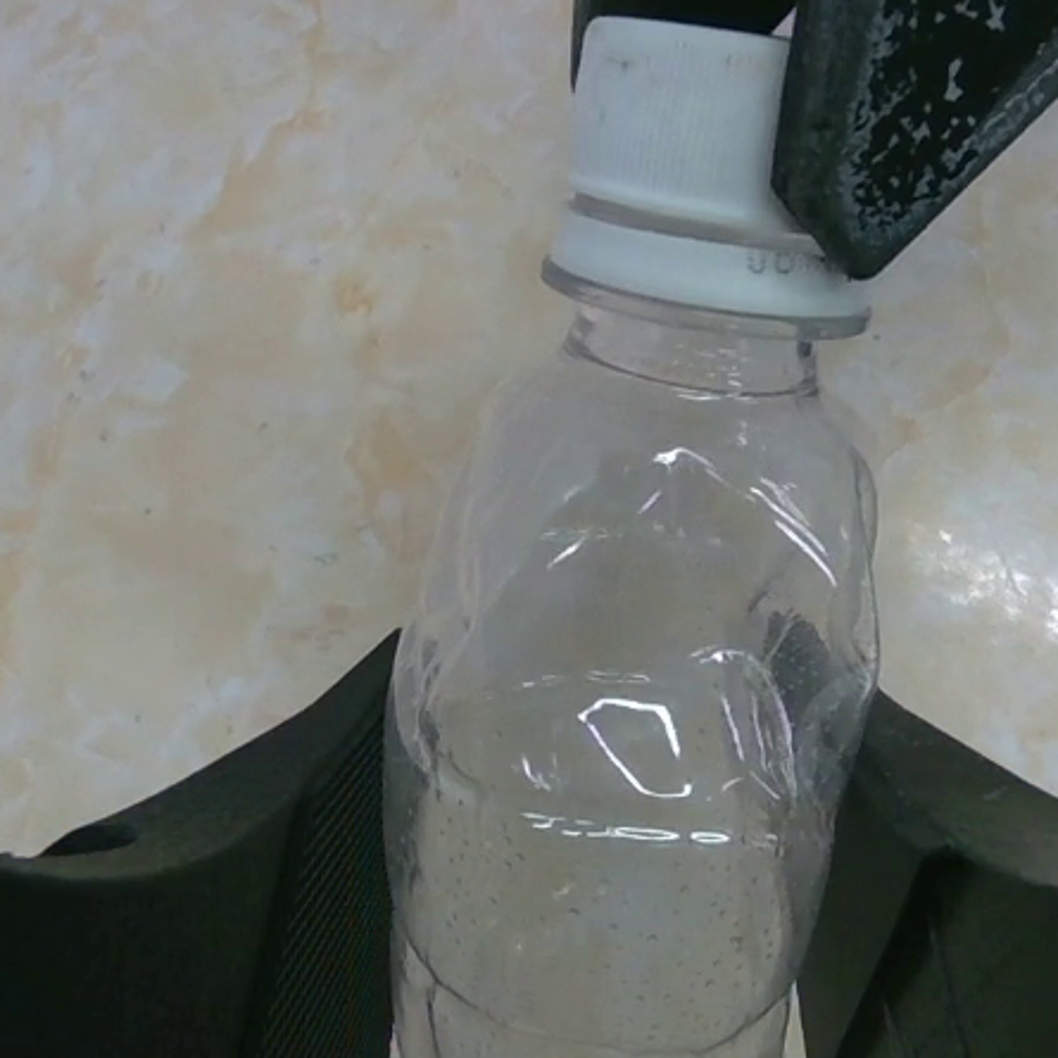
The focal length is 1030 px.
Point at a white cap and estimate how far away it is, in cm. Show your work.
Location: (681, 236)
Opposite edges: (705, 306), (746, 34)
Apparent span = √((746 - 705)² + (306 - 34)²) = 275 px
Actual span ≈ 2.2 cm
Distance = focal length · actual span / apparent span = 1030 · 2.2 / 275 = 8.2 cm
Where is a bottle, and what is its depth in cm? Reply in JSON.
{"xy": [633, 683], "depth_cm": 9.1}
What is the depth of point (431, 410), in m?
0.26
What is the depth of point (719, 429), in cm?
9.3
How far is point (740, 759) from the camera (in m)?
0.09
